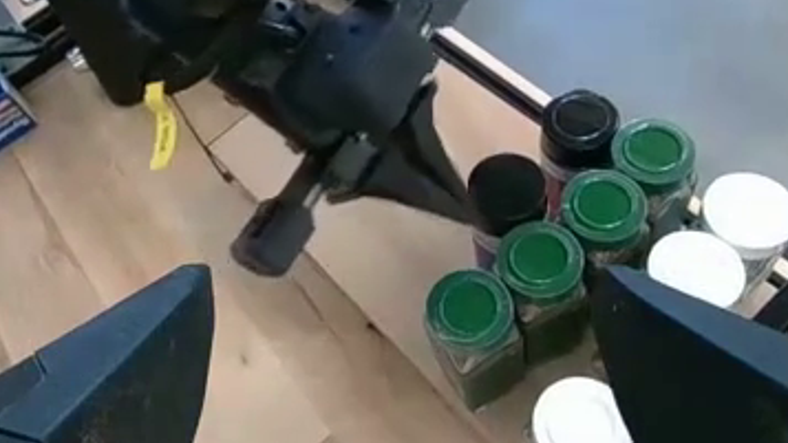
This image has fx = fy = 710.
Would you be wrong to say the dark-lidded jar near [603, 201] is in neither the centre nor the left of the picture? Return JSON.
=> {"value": "no"}
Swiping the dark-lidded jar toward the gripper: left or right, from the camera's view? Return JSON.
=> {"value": "left"}
